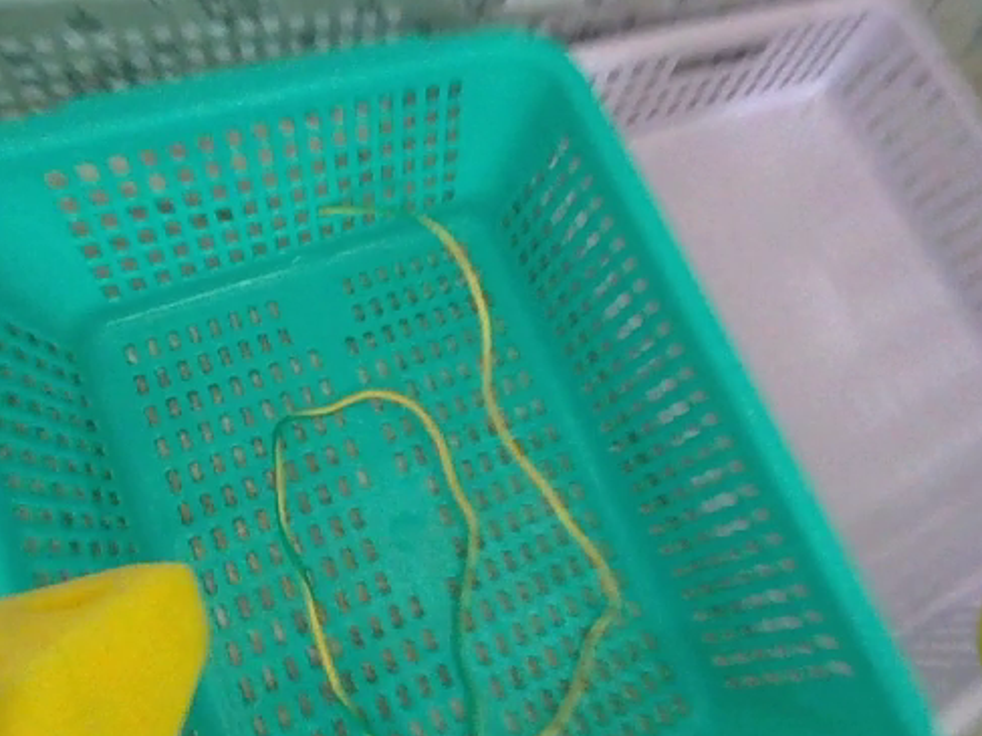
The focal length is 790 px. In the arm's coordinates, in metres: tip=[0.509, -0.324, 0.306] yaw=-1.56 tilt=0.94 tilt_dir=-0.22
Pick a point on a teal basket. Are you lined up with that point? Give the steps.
Teal basket: at (146, 291)
Where the gripper would land if lowered vertically: (394, 673)
Gap right in the image ≈ -0.125 m
Gap up in the image ≈ 0.152 m
Image right, in the arm's axes = (cos(yaw), sin(yaw)) = (cos(-1.56), sin(-1.56)) = (0.011, -1.000)
Image up, in the arm's axes = (-sin(yaw), cos(yaw)) = (1.000, 0.011)
Move = gap right × image right + gap up × image up = -0.125 × (0.011, -1.000) + 0.152 × (1.000, 0.011) = (0.151, 0.127) m
New position = tip + move = (0.509, -0.324) + (0.151, 0.127) = (0.660, -0.197) m
Length of the move = √(0.151² + 0.127²) = 0.197 m
Lined up (within 0.02 m)? 0.197 ≥ 0.02, so no
